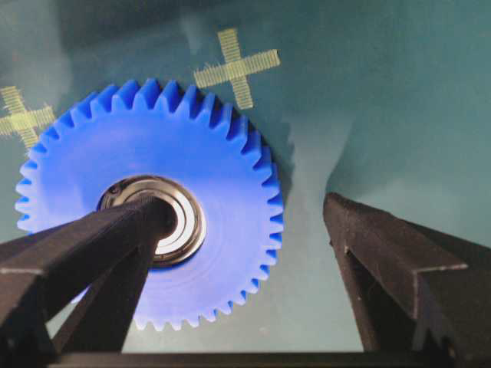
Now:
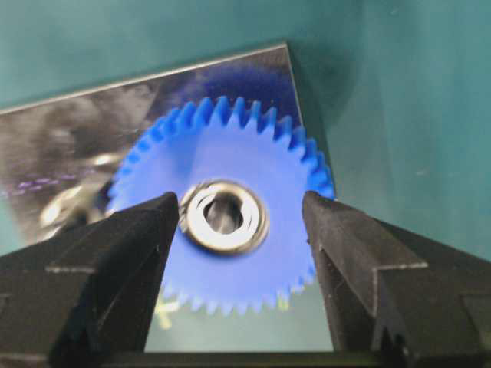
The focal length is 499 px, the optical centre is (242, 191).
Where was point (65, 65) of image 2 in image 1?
out of view
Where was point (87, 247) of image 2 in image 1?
on the gripper
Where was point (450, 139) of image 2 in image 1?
out of view
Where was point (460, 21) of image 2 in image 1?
out of view
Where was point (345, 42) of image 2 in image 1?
out of view
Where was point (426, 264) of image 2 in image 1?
on the gripper
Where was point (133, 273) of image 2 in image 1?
on the gripper
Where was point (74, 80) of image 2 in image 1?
out of view
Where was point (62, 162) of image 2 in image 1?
out of view
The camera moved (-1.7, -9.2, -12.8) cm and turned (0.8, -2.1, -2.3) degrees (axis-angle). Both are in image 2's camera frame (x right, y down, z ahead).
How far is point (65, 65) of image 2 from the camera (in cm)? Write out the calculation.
In image 1: out of view, so can't triangulate
Depth by eye ~ 23.9 cm
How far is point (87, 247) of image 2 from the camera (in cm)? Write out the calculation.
In image 1: it moves with the camera, so can't triangulate
Depth by eye ~ 10.3 cm
